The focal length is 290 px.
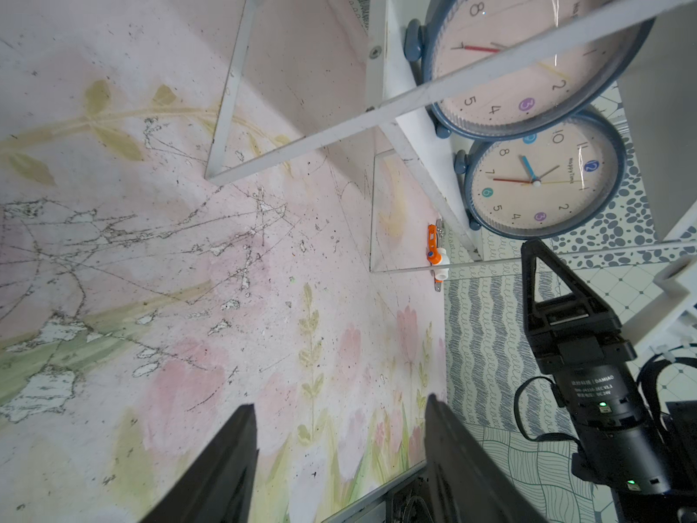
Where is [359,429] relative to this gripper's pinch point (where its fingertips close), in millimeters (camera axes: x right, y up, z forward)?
(16, -159, 296)

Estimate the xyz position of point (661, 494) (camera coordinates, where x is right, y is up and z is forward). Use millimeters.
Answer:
(254, -176, 248)

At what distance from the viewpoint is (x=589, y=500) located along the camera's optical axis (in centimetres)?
61.0

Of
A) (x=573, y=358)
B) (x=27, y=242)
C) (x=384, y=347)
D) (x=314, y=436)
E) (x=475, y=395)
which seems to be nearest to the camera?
(x=27, y=242)

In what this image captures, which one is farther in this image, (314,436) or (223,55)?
(314,436)

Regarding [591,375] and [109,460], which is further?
[591,375]

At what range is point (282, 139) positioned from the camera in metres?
0.322

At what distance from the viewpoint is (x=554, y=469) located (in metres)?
0.651

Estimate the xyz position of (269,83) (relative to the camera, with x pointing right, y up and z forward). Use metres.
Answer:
(-0.086, 0.182, 0.314)

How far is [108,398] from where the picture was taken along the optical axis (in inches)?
6.81

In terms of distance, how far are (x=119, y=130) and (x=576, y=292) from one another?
36.9 centimetres

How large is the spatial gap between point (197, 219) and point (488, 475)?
23.5cm

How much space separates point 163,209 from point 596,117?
1.079ft

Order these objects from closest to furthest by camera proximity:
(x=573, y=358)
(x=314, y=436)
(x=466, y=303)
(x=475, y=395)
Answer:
(x=573, y=358) < (x=314, y=436) < (x=475, y=395) < (x=466, y=303)

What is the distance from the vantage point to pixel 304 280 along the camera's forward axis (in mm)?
330

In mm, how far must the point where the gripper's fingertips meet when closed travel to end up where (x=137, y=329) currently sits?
164

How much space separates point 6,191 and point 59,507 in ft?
0.510

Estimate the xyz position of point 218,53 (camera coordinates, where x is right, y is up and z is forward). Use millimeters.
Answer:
(-119, 178, 261)

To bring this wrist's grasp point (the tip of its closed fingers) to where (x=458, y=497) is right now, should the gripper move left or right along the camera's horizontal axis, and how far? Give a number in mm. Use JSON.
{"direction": "right", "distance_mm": 29}

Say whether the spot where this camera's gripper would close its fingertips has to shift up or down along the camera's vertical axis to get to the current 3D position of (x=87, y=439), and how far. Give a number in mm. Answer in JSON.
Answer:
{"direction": "down", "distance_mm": 45}

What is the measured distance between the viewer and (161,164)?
0.210 m

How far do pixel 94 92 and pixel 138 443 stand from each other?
0.209 m

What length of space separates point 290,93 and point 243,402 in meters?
0.312

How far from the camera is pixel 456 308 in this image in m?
0.858

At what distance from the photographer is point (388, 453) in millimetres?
453

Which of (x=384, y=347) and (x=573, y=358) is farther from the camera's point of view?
(x=384, y=347)

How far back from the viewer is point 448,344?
84.2 centimetres
